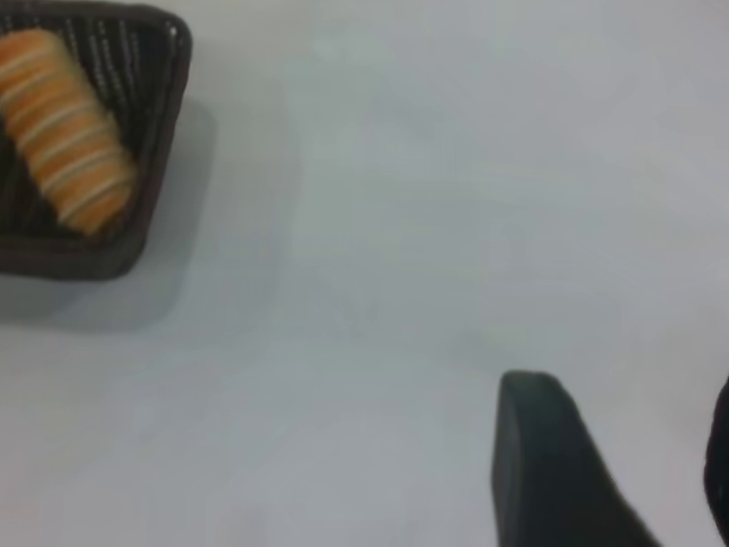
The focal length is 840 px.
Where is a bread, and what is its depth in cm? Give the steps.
Pixel: (65, 134)
Edges: (19, 152), (101, 104)
Size in the image = √((101 − 19)² + (152 − 104)²) = 95 px
Real size ≈ 6.1 cm
Distance = focal length × real size ÷ size in the image = 840 × 6.1 ÷ 95 = 53.9 cm
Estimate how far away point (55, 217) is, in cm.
57.7
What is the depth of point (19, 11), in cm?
55.6
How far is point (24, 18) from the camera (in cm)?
55.9
